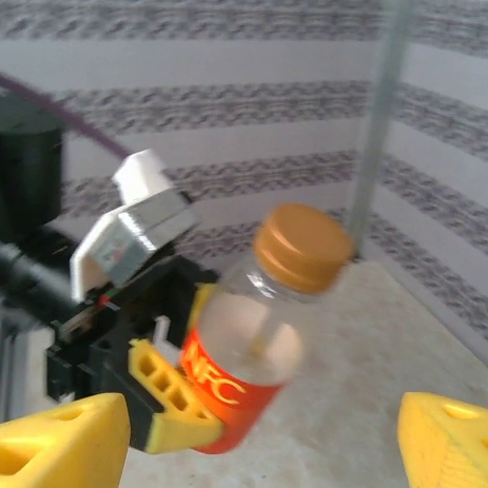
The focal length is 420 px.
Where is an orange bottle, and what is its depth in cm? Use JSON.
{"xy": [246, 342], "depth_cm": 19.2}
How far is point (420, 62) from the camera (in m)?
0.710
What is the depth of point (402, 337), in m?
0.735
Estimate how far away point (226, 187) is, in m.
0.770
